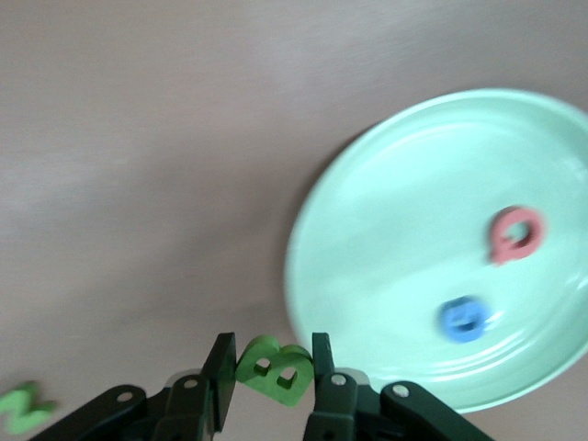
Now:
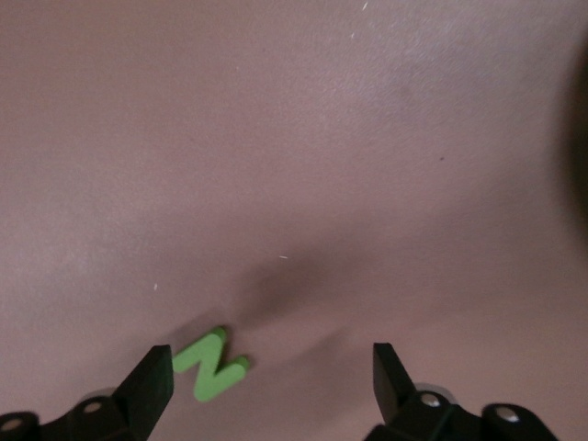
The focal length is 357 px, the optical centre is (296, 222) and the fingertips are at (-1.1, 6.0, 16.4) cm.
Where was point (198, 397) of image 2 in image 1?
[8, 431]
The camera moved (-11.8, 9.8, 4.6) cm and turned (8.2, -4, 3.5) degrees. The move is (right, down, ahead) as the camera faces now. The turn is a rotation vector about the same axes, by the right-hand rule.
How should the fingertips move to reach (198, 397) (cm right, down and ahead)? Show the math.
In image 1: (8, 431)
Lens distortion: small
With the camera's turn undone = (8, 431) rotated by (-8.2, 4, -3.5) degrees = (36, 510)
Disparity in x = 36 − 198 = -162 px
Pixels from centre = 36 − 296 = -260 px
Depth = (focal length × move right − pixels from centre × move ahead) / disparity = (357 × (-11.8) − (-260) × 4.6) / (-162) = (-4212.6 − (-1196)) / (-162) = -3016.6 / (-162) = 18.6 cm
Right of the camera = (x − centre x) × depth / focal length = (198 − 296) × 18.6 / 357 = -5.1 cm
Down from the camera = (y − centre y) × depth / focal length = (397 − 222) × 18.6 / 357 = 9.1 cm
From the fingertips = (right, down, depth) − fingertips = (-5.1, 9.1, 18.6) − (-1.1, 6.0, 16.4) = (-4.0, 3.1, 2.2) cm
Between the fingers? no
